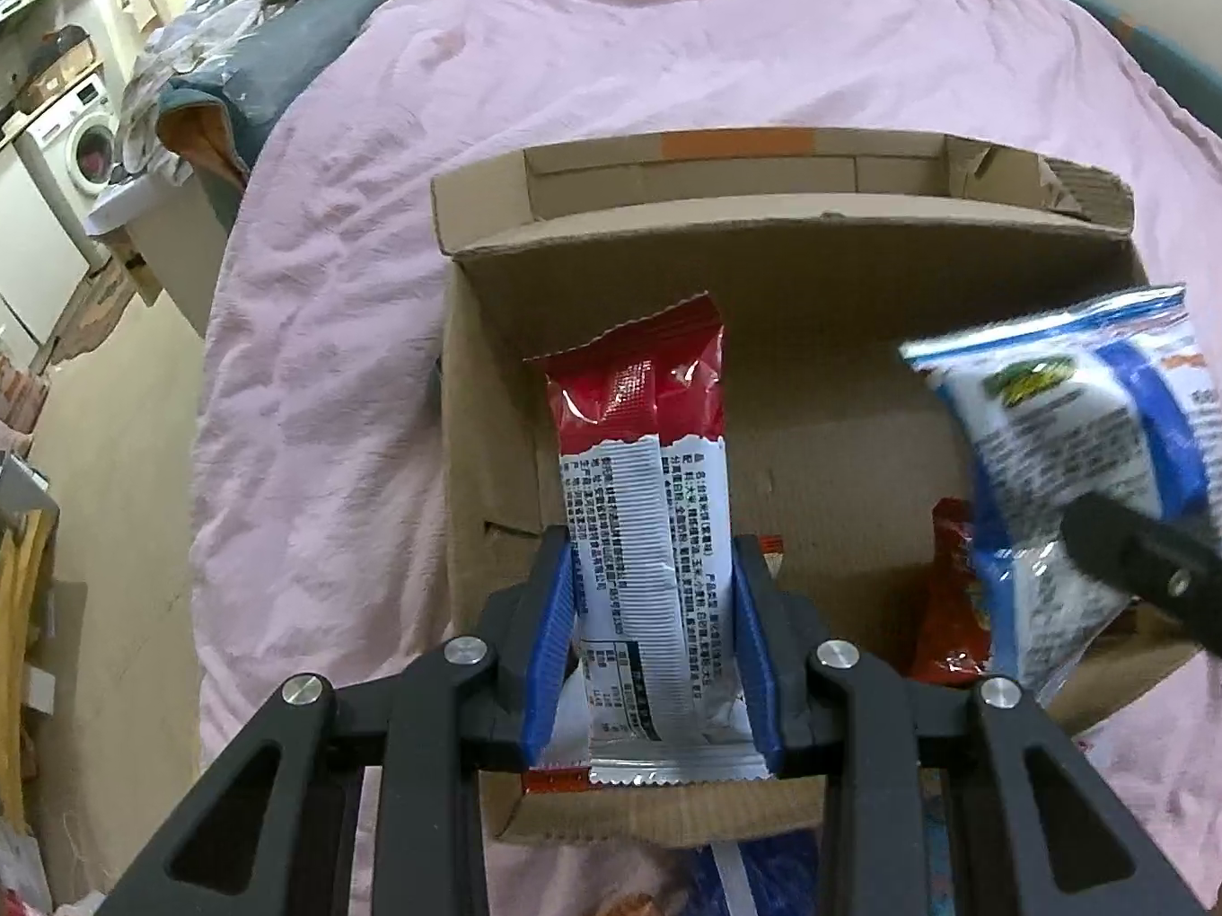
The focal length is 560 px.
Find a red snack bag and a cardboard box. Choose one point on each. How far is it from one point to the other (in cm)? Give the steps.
Red snack bag: pixel (637, 405), depth ≈ 11.1 cm
Cardboard box: pixel (832, 243), depth ≈ 17.5 cm
Difference in the image plane ≈ 8.5 cm
Depth difference = 17.5 − 11.1 = 6.4 cm
Distance = √(difference in the image plane² + depth difference²) = √(8.5² + 6.4²) = 10.6 cm
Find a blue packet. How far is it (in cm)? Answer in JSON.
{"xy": [1086, 397], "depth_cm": 10.0}
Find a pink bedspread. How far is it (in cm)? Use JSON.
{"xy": [543, 28], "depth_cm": 57.6}
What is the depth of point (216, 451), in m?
0.251
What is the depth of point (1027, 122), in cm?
48.2
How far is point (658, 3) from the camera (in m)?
0.693
